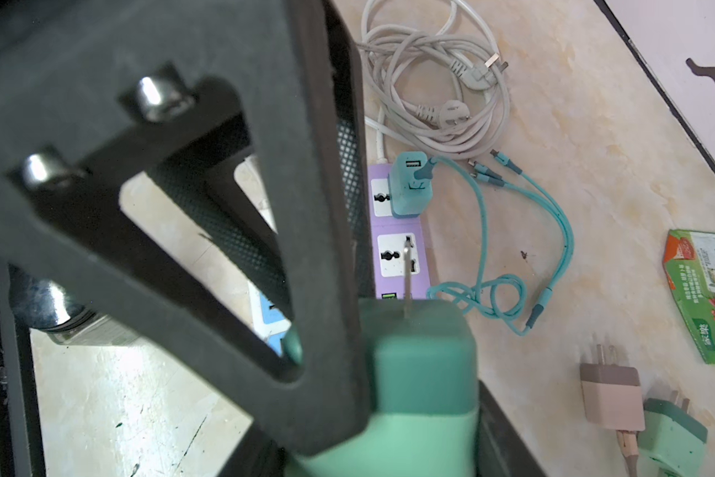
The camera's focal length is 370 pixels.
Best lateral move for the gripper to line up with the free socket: right.
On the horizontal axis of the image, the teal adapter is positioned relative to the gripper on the right.
